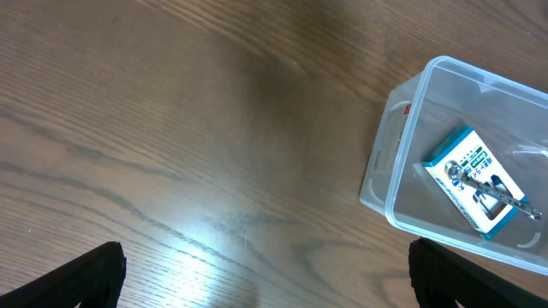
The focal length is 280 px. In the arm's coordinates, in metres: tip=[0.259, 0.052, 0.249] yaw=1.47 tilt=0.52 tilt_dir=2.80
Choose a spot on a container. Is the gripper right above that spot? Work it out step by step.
Container: at (455, 97)
Where the gripper would land: (246, 190)
Gap right in the picture: about 0.288 m
Gap up in the picture: about 0.133 m
Picture right, in the arm's axes = (cos(yaw), sin(yaw)) = (cos(1.47), sin(1.47)) = (0.101, 0.995)
Picture up, in the arm's axes = (-sin(yaw), cos(yaw)) = (-0.995, 0.101)
Move = gap right * picture right + gap up * picture up = 0.288 * (0.101, 0.995) + 0.133 * (-0.995, 0.101) = (-0.103, 0.300) m
New position = tip + move = (0.259, 0.052) + (-0.103, 0.300) = (0.156, 0.352) m
Distance to move = sqrt((-0.103)^2 + 0.300^2) = 0.317 m
Lined up (within 0.02 m)? 0.317 >= 0.02, so no
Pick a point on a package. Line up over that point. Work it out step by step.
Package: at (488, 213)
Where the gripper would land: (246, 190)
Gap right in the picture: about 0.316 m
Gap up in the picture: about -0.026 m
Picture right, in the arm's axes = (cos(yaw), sin(yaw)) = (cos(1.47), sin(1.47)) = (0.101, 0.995)
Picture up, in the arm's axes = (-sin(yaw), cos(yaw)) = (-0.995, 0.101)
Move = gap right * picture right + gap up * picture up = 0.316 * (0.101, 0.995) + (-0.026) * (-0.995, 0.101) = (0.058, 0.312) m
New position = tip + move = (0.259, 0.052) + (0.058, 0.312) = (0.317, 0.364) m
Distance to move = sqrt(0.058^2 + 0.312^2) = 0.317 m
Lined up before the move (within 0.02 m)? 0.317 >= 0.02, so no
